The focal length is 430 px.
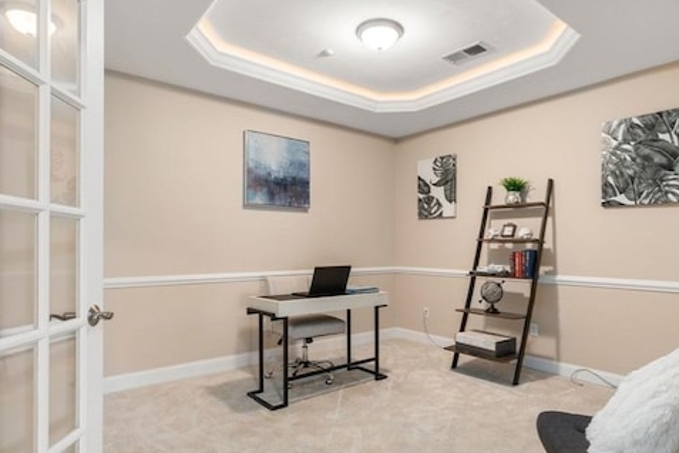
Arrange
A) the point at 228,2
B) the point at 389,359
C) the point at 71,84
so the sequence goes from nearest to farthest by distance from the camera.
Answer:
1. the point at 71,84
2. the point at 228,2
3. the point at 389,359

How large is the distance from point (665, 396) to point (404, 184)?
3.83m

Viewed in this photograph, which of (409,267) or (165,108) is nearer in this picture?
(165,108)

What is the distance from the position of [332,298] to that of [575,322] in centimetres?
200

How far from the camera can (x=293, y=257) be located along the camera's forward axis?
13.7 ft

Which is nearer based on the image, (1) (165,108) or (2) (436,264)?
(1) (165,108)

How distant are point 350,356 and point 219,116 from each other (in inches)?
94.0

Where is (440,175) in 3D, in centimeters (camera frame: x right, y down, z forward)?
(107, -53, 455)

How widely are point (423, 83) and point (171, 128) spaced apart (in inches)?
85.6

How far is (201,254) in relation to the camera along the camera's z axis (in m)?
3.65

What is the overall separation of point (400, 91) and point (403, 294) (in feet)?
7.20

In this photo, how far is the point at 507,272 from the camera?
3.59m

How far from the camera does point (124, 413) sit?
9.09ft

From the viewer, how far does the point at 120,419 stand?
8.81 ft

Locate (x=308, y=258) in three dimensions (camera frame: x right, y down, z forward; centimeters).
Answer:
(-30, 32, 429)

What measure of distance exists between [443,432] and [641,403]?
4.25 feet

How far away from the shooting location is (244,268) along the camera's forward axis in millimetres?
3876

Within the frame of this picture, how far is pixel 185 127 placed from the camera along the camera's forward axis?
3622mm

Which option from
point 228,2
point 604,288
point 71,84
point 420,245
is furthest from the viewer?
point 420,245

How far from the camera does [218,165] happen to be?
3.77 metres

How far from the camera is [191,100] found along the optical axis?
365 centimetres

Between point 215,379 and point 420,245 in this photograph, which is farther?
point 420,245

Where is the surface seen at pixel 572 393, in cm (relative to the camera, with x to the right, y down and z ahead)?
(169, 121, 299)
